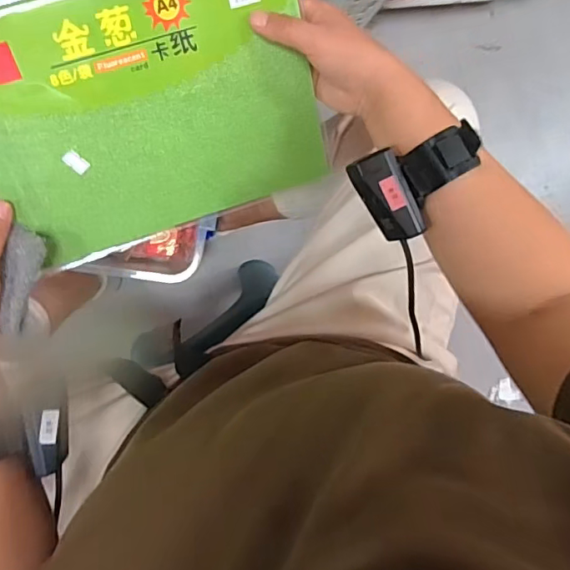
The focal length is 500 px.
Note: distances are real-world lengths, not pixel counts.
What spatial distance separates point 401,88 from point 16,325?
13.90 inches

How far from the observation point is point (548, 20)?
0.989m

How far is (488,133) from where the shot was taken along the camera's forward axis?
1032 millimetres

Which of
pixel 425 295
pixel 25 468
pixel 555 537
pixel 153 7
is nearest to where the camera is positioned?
pixel 555 537

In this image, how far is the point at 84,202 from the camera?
1.362 feet

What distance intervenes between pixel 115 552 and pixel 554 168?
107.7cm

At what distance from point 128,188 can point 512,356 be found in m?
0.323

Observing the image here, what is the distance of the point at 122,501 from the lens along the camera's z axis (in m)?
0.277

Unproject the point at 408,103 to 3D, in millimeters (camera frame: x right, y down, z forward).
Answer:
(91, -139, 371)

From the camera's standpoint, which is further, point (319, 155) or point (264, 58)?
point (319, 155)

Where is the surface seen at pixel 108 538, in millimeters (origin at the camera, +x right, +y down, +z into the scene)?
(-88, 119, 261)

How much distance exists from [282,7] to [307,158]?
0.138 meters

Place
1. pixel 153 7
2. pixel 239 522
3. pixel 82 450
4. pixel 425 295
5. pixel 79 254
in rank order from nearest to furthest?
pixel 239 522 < pixel 153 7 < pixel 79 254 < pixel 82 450 < pixel 425 295

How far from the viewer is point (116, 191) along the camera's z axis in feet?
1.375

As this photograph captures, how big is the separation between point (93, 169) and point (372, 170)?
0.753ft

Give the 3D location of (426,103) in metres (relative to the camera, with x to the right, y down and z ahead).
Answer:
(0.105, -0.140, 0.373)

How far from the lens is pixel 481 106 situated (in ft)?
3.368

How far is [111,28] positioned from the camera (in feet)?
1.134

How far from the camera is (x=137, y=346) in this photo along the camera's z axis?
0.910m

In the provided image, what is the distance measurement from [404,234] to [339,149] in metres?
0.269

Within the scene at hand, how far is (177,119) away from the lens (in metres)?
0.399

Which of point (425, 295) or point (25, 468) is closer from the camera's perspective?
point (25, 468)

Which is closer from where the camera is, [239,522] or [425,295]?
[239,522]
